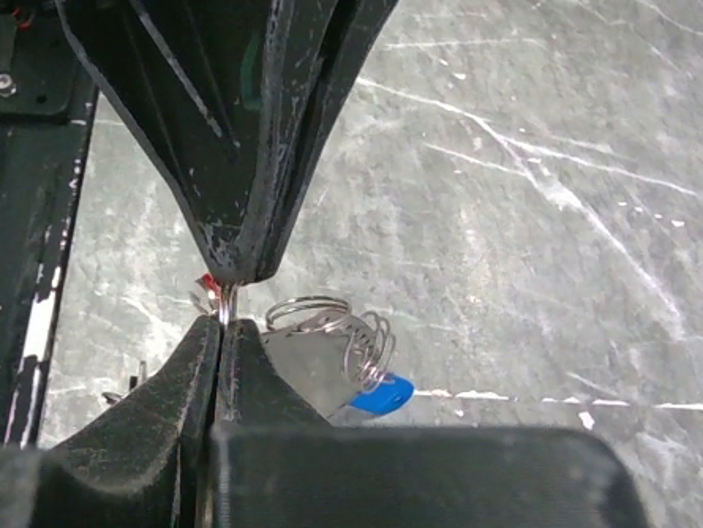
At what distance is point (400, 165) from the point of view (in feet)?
1.27

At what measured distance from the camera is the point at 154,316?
32.6cm

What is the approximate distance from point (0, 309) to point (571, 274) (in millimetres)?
289

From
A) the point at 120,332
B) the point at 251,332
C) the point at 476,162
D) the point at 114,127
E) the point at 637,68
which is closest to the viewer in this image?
the point at 251,332

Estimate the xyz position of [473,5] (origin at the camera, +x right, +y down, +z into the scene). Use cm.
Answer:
(7.6, -16.4, 44.5)

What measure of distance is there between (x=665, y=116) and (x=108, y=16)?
1.211ft

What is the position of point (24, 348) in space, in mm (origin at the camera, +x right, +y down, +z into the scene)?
(-155, 40, 307)

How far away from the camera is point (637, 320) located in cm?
36.9

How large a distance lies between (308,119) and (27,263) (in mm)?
234

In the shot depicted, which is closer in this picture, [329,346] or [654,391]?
[329,346]

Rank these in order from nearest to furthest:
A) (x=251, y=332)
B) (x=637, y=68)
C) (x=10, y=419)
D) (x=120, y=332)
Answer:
(x=251, y=332) → (x=10, y=419) → (x=120, y=332) → (x=637, y=68)

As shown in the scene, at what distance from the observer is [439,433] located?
0.04 metres

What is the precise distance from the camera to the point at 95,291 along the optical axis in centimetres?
32.6

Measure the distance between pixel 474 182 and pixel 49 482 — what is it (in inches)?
14.52

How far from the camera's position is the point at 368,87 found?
0.41 metres

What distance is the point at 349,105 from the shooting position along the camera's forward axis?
0.40m

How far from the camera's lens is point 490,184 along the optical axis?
39.0 cm

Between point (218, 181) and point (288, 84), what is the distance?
34mm

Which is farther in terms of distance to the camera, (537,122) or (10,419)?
(537,122)

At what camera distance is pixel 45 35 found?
0.37 m

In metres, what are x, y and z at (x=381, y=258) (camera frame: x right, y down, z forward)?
(0.014, -0.003, 0.360)

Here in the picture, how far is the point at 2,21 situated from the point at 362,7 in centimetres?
32.4

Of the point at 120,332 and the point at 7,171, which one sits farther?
the point at 7,171
